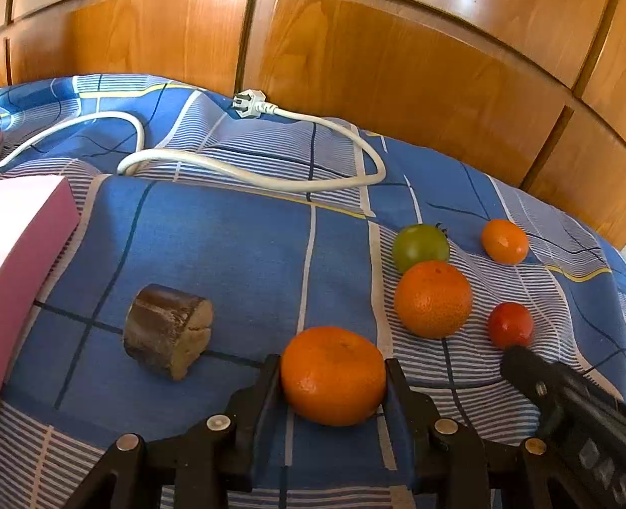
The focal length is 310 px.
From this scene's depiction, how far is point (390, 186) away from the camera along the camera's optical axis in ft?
0.756

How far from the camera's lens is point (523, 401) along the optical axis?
12.4cm

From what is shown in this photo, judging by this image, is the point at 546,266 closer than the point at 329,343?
No

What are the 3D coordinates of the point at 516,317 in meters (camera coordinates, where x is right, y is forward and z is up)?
(0.112, 0.141, -0.033)

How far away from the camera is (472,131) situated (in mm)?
317

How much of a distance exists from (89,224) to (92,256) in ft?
0.074

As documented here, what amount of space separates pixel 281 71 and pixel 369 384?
0.308 meters

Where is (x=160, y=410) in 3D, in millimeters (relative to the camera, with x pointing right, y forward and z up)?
(-57, 93, -55)

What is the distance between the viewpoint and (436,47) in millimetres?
254

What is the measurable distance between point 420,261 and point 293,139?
0.148m

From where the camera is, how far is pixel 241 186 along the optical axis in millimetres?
183

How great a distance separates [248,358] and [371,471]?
6.6 centimetres

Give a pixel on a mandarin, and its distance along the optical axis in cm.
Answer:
[332,375], 9.5 cm

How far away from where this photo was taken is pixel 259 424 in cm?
7.4

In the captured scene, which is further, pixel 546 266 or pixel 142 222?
pixel 546 266

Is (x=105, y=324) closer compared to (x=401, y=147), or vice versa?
(x=105, y=324)

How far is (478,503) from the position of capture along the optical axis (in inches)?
1.61

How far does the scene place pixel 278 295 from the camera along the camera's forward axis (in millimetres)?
140
